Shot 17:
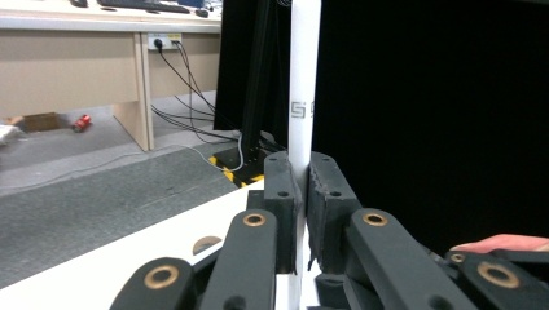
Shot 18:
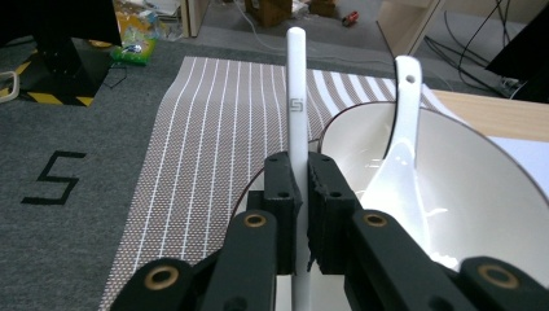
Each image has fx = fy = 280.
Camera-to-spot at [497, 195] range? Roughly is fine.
Roughly 15 centimeters.

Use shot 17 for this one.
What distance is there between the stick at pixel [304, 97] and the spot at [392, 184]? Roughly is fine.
Roughly 112 centimeters.

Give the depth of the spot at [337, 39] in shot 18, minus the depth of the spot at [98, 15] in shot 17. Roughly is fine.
54 centimeters.

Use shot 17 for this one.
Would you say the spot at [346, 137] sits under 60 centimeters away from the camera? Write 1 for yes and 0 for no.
0

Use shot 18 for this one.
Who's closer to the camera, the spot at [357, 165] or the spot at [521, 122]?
The spot at [357, 165].

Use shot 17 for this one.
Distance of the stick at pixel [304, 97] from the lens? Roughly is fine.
Roughly 9 centimeters.

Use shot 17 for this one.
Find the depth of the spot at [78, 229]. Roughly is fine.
Roughly 114 centimeters.

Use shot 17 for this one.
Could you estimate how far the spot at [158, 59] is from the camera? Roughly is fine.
Roughly 143 centimeters.

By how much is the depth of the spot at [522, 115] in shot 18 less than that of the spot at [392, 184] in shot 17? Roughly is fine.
76 centimeters.

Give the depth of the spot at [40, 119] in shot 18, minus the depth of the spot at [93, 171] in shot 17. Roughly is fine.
-44 centimeters.

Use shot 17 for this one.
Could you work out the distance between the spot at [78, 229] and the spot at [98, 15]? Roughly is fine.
Roughly 90 centimeters.

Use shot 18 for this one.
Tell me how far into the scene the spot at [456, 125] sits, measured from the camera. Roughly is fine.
Roughly 17 centimeters.

